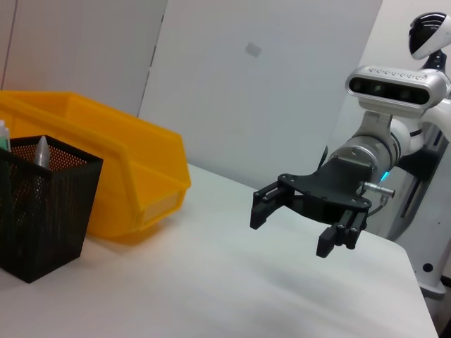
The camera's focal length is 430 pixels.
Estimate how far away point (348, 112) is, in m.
2.650
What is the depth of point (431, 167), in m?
2.006
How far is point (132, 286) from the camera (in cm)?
42.9
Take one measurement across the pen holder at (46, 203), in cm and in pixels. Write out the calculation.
Actual size ≈ 13.1 cm
Opposite edges: (51, 137), (51, 271)
Apparent size = 271 - 137 = 134 px
